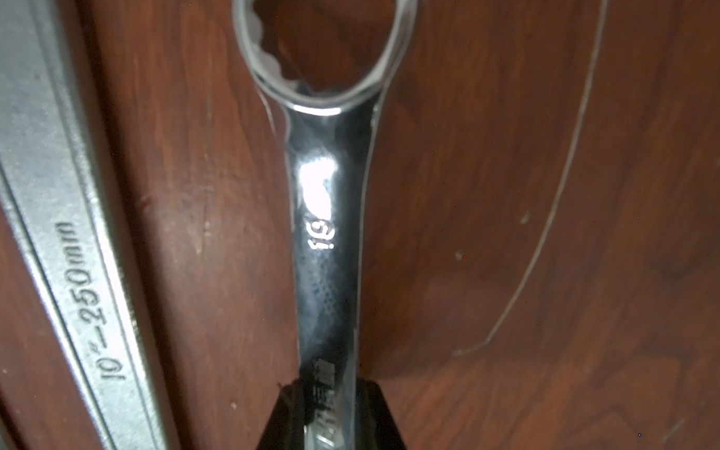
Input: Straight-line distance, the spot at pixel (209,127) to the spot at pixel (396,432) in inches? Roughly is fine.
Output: 3
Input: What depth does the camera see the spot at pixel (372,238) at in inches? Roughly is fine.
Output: 3
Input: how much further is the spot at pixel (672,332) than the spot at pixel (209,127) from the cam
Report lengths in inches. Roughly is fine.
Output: 1
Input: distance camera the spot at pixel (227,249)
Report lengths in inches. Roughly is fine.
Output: 3
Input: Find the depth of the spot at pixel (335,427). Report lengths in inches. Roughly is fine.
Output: 3
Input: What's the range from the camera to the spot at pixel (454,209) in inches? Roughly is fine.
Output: 3
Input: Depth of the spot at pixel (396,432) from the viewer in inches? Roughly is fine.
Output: 3
